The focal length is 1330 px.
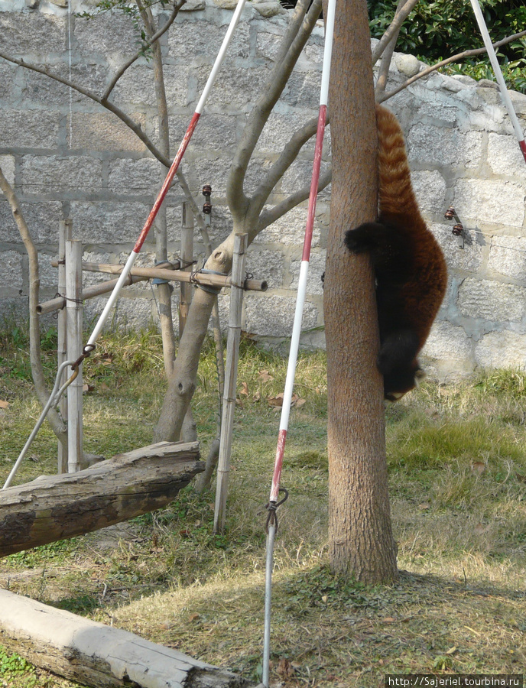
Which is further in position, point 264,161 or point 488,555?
point 264,161

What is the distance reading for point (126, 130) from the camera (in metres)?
11.2

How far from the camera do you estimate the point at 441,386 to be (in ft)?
39.6

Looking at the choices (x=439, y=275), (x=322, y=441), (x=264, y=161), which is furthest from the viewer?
(x=264, y=161)

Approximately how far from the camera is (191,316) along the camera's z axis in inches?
274

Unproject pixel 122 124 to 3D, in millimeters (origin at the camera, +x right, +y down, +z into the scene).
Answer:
(-1184, -1856, 11242)

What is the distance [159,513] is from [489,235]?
584 centimetres

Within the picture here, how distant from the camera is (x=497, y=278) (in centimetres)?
1191

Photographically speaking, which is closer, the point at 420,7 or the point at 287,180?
the point at 287,180

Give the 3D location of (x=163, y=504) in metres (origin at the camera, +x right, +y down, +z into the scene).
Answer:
(-0.44, 0.71, 5.93)

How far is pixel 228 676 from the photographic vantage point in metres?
3.82

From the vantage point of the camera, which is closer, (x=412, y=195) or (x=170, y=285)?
(x=412, y=195)

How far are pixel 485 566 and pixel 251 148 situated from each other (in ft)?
7.19

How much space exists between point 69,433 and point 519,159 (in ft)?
21.4

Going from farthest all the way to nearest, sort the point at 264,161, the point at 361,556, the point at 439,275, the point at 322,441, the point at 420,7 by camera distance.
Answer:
the point at 420,7
the point at 264,161
the point at 322,441
the point at 439,275
the point at 361,556

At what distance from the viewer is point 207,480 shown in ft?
24.2

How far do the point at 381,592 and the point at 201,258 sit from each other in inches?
283

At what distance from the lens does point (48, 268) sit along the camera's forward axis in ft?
37.7

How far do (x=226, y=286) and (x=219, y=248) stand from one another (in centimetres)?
41

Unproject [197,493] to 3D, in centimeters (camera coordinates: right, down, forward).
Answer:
(-36, 82, 733)

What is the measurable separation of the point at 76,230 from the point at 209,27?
80.7 inches

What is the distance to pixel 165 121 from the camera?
8.04 metres

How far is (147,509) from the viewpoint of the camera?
5.82 metres
